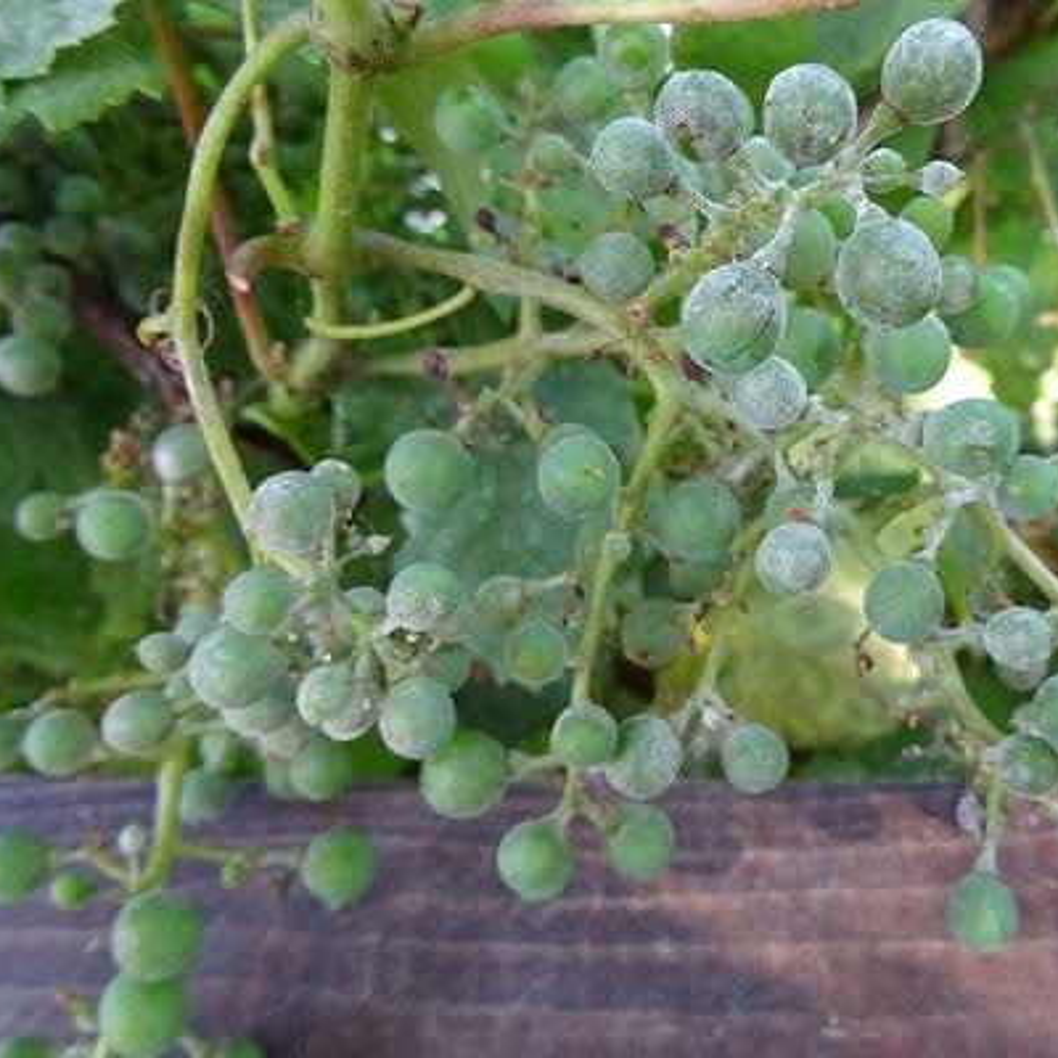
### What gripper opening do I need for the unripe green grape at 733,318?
1 centimeter

